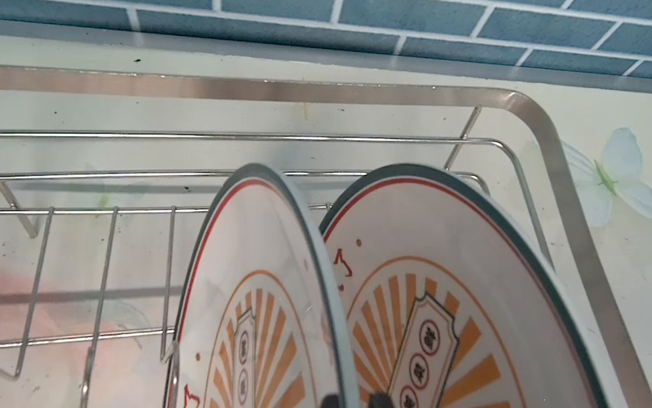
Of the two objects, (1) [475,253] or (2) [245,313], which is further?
(2) [245,313]

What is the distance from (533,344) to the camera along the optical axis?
0.369ft

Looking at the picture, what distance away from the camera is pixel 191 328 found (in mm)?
208

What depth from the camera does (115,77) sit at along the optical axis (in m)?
0.19

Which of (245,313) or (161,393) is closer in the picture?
(245,313)

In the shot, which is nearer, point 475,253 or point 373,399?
point 373,399

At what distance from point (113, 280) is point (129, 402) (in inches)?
2.43

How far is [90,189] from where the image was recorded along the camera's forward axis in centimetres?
28.4

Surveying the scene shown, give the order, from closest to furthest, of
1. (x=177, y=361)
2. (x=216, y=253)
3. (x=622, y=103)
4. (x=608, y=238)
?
1. (x=216, y=253)
2. (x=177, y=361)
3. (x=608, y=238)
4. (x=622, y=103)

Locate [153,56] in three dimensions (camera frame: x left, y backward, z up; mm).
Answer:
(125, -326, 102)

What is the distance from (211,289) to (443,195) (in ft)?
0.35

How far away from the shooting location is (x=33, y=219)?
0.891 feet

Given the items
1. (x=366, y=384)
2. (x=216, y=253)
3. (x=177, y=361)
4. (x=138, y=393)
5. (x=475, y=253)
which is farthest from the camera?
(x=138, y=393)

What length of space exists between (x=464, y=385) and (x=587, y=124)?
32.4cm

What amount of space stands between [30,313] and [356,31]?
0.29m

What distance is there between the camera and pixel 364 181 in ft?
0.52

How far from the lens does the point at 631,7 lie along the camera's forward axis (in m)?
0.35

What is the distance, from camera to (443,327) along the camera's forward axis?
142mm

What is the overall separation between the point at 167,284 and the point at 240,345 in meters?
0.11

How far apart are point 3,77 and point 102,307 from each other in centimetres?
12.5

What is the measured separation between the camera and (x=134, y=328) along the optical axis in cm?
25.8

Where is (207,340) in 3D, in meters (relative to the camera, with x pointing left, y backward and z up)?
(0.049, -0.196, -0.053)

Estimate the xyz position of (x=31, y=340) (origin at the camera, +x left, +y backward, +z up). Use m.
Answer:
(0.153, -0.247, -0.065)
